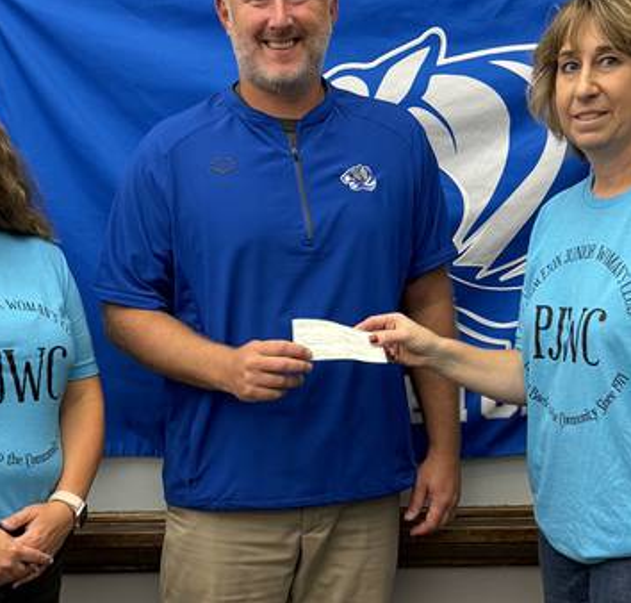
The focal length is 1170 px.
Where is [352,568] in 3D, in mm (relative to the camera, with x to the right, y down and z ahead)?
(68, 493, 2123)

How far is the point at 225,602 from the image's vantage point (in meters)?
2.06

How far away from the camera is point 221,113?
2.07 metres

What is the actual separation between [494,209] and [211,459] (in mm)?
768

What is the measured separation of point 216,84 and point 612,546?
113 cm

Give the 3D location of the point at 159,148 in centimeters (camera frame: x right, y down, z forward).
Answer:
(-27, -26, 206)

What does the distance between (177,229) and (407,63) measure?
599 mm

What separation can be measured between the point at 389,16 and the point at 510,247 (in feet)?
1.64

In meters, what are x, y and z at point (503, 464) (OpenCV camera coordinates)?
(0.39, 0.34, 2.41)

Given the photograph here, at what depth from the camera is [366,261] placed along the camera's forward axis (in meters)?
2.03

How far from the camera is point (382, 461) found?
2.08 metres

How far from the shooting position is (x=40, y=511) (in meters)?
1.83

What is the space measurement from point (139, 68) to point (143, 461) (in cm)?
76

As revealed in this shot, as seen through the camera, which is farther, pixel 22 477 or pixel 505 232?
pixel 505 232

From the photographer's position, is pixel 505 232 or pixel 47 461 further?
pixel 505 232

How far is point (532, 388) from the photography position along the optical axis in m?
1.95

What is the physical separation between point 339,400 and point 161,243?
411mm

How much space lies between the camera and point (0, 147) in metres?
1.94

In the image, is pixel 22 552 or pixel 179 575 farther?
pixel 179 575

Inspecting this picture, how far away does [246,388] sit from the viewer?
1918 mm

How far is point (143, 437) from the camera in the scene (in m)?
2.31
